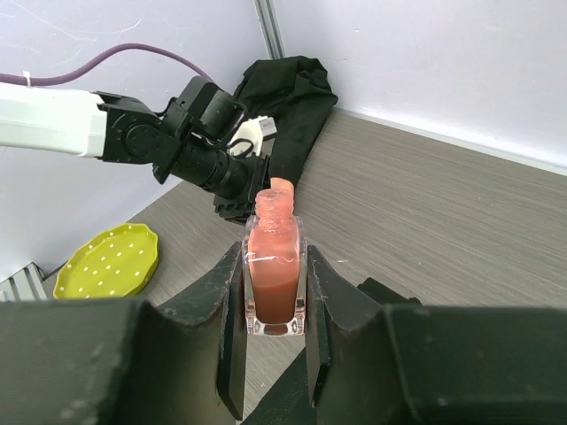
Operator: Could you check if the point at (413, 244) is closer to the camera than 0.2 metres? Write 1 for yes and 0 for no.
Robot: 0
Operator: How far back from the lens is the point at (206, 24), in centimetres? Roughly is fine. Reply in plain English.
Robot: The depth of the point at (206, 24) is 75 centimetres.
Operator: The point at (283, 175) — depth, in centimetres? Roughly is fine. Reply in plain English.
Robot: In this image, the depth of the point at (283, 175) is roughly 64 centimetres.
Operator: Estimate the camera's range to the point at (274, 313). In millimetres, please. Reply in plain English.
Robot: From the viewpoint of this photo, the point at (274, 313) is 113 millimetres away.
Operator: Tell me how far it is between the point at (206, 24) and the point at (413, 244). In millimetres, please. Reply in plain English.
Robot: The point at (206, 24) and the point at (413, 244) are 625 millimetres apart.
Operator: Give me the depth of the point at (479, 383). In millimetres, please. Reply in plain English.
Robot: The camera is separated from the point at (479, 383) by 30 millimetres.
